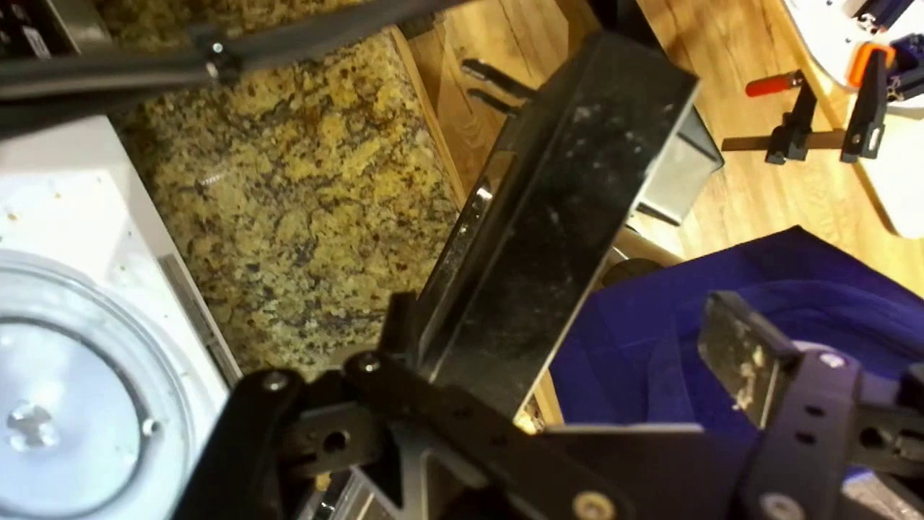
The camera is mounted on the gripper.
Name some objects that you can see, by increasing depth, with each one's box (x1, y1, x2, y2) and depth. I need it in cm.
- glass turntable plate: [0, 251, 195, 519], 41.0 cm
- white table: [771, 0, 924, 238], 53.2 cm

